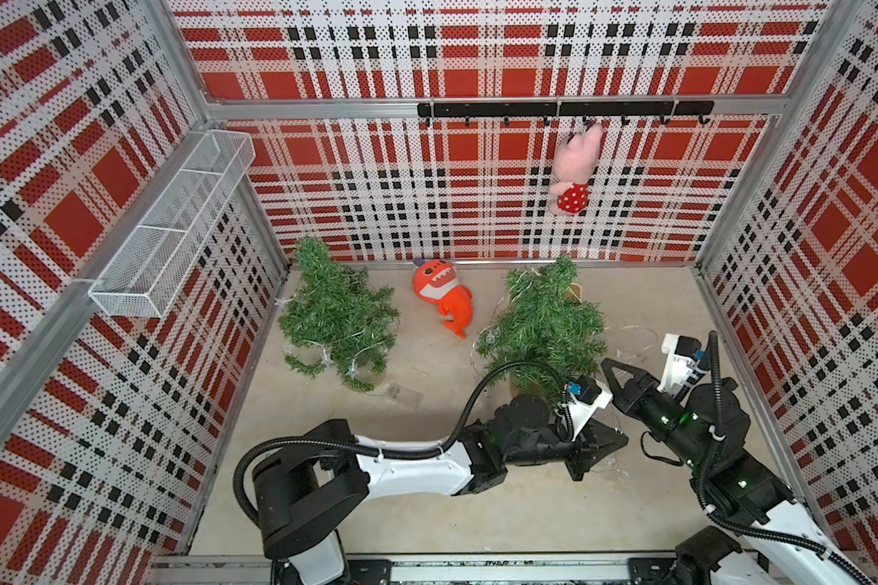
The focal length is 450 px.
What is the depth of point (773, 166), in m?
0.995
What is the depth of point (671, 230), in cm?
120.8
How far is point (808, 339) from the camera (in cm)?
89.3
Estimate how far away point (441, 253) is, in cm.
128.3
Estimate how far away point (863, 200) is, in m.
0.764
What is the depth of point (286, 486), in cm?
46.9
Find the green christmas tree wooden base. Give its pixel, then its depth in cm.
(342, 320), 77.6 cm
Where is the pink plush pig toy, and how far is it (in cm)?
(576, 159), 94.3 cm
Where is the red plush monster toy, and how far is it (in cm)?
(438, 282), 108.8 cm
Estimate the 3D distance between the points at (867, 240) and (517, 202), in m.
0.699
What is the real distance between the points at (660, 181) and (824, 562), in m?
0.849
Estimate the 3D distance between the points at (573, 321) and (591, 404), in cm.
18.1
